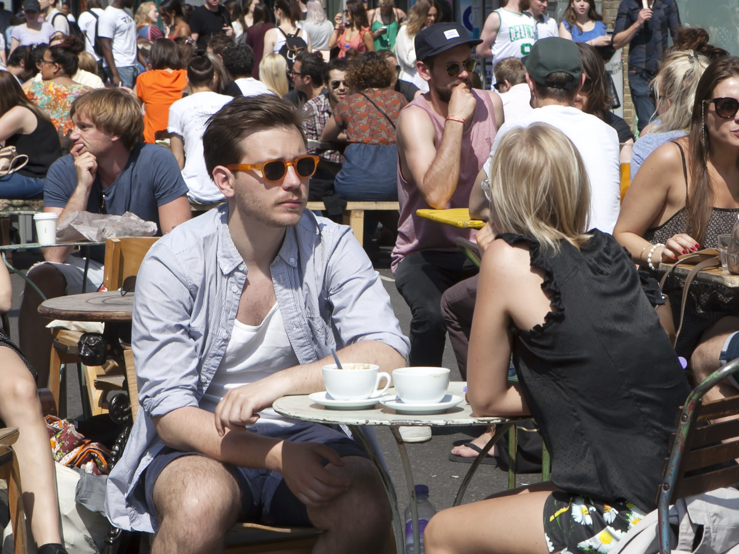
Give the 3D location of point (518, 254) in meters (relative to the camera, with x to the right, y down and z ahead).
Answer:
(0.34, -0.05, 3.68)

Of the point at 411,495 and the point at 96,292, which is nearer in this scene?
the point at 411,495

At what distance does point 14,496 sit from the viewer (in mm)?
5295

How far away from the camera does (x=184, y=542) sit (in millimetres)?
3970

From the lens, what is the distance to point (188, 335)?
14.1 ft

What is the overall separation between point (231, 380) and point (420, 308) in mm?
3114

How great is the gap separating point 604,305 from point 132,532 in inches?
86.6

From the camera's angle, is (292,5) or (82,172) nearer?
(82,172)

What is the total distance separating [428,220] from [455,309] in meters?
0.49

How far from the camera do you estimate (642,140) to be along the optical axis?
8264mm

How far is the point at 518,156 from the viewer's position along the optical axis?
12.3 feet

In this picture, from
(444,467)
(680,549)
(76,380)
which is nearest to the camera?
(680,549)

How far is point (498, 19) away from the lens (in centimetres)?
1722

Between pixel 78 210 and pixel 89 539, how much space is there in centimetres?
278

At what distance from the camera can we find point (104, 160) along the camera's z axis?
7.85 meters

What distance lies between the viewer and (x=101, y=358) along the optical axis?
21.6 feet

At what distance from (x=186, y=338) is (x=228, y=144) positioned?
518mm

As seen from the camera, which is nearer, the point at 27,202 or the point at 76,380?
the point at 76,380

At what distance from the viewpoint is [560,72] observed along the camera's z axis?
7.30m

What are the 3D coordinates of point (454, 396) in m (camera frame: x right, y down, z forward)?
(0.20, 0.28, 3.84)

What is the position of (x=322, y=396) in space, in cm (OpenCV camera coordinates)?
(-11, 28, 387)

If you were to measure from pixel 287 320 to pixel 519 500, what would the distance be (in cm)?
104

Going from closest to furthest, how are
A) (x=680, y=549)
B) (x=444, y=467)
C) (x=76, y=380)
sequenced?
(x=680, y=549) → (x=444, y=467) → (x=76, y=380)
